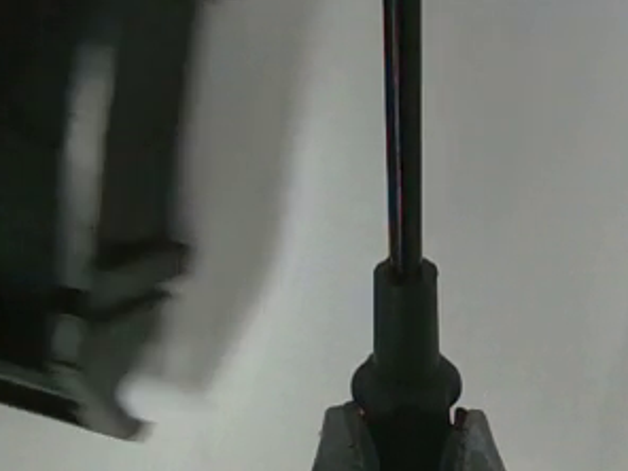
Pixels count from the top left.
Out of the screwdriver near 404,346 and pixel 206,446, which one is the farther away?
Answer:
pixel 206,446
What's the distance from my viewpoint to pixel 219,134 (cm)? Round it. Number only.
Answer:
31
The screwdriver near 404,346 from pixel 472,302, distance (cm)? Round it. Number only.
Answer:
17
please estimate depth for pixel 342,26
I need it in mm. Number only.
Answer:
291
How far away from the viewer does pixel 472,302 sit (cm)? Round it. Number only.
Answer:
29
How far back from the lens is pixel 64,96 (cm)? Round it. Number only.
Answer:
32
